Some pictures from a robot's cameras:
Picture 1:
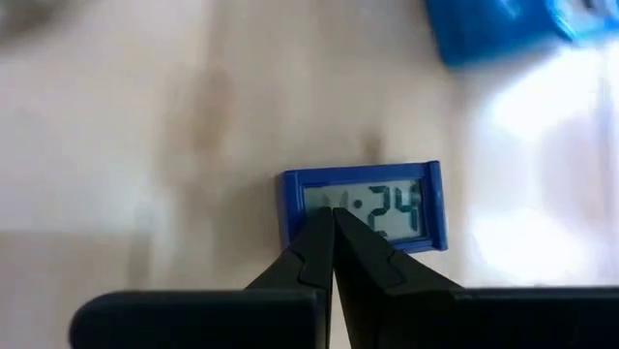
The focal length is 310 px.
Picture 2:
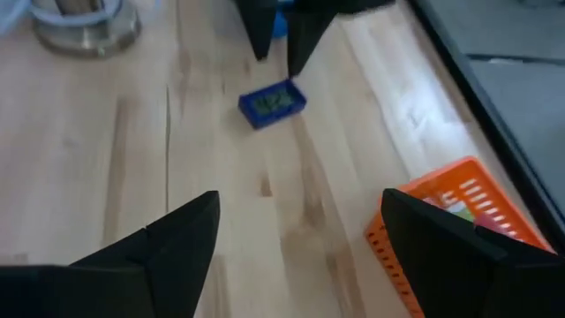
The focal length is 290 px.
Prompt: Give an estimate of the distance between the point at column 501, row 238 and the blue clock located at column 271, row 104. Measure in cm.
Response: Straight line: 24.0cm.

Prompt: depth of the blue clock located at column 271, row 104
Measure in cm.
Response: Close to 28.8cm.

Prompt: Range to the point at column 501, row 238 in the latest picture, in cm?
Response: It's 6.8cm away.

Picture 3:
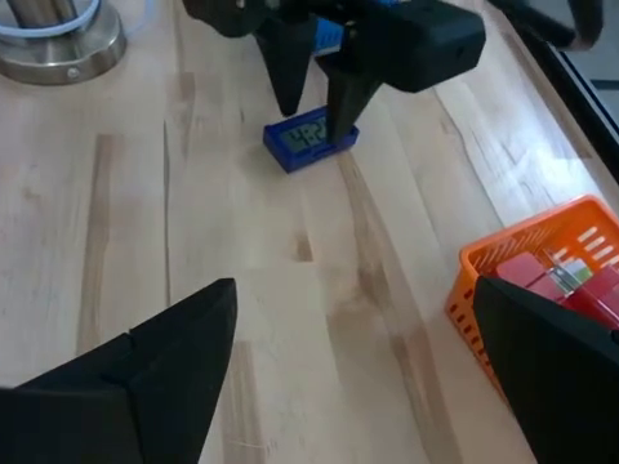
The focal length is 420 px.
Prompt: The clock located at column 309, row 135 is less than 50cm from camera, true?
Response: yes

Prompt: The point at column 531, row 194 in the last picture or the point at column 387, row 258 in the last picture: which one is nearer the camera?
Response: It looks like the point at column 387, row 258 in the last picture is nearer.

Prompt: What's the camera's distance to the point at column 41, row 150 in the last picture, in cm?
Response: Depth: 28.1cm.

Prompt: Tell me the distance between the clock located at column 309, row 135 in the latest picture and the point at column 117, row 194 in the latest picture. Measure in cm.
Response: I'd say 13.5cm.

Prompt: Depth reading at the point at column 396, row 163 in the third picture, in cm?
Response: The depth is 32.1cm.

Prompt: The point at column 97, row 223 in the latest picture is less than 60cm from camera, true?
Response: yes

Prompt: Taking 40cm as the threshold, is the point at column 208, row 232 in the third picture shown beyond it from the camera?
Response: no

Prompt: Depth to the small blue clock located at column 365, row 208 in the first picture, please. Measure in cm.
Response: It's about 11.1cm away.

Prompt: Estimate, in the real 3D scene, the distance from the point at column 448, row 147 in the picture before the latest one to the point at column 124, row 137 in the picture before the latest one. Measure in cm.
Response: Looks like 33.9cm.

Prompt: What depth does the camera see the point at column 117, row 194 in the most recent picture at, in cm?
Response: 27.3cm from the camera.

